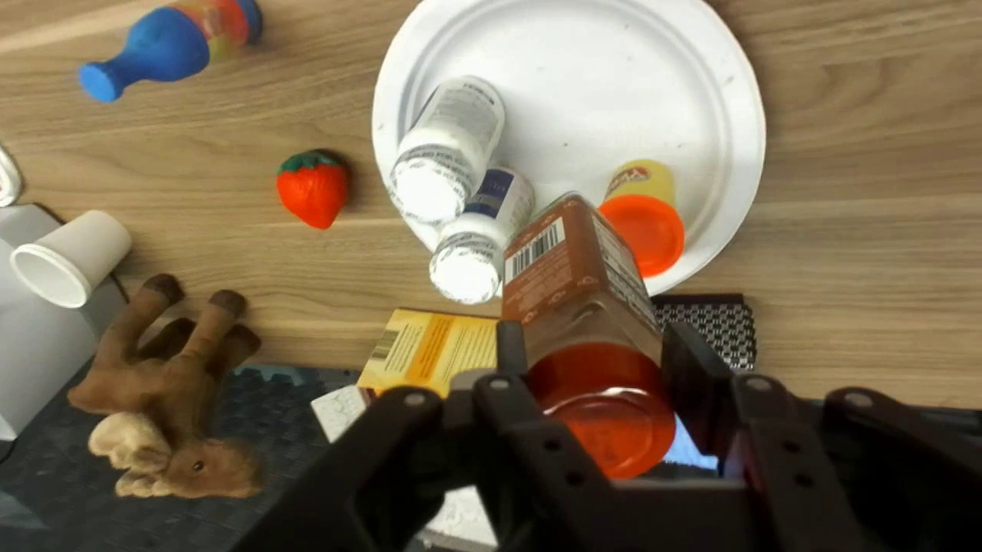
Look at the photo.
Does the red-capped spice bottle @ (574, 297) fall short of being as far from the camera as the white bottle @ (448, 144)? yes
If I tell someone to run a cable straight from the camera to one object, which needs more cable, the white bottle @ (448, 144) or the red-capped spice bottle @ (574, 297)? the white bottle
Tearing strips off a print of this image starting at its top, which of the red-capped spice bottle @ (574, 297) or the white bottle @ (448, 144) is torn away first? the white bottle
